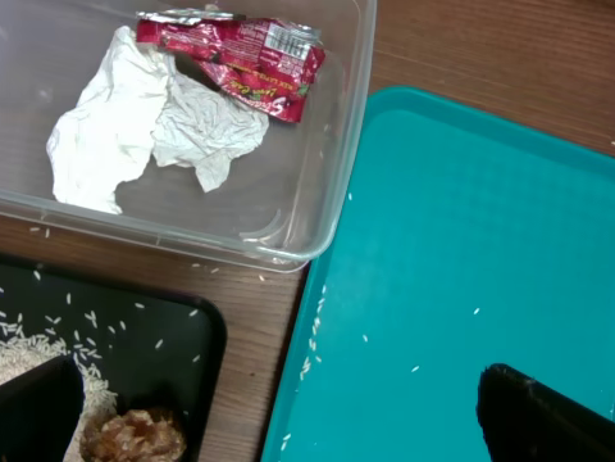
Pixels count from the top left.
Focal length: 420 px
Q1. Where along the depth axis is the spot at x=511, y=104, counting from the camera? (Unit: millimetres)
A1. I'd say 394 mm.

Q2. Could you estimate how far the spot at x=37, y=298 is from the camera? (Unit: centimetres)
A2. The camera is 28 cm from the spot at x=37, y=298.

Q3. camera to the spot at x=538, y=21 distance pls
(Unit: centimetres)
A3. Somewhere near 41 cm.

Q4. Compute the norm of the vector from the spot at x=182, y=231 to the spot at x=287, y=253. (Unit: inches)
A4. I'd say 4 in.

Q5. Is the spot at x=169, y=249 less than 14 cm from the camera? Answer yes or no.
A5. No.

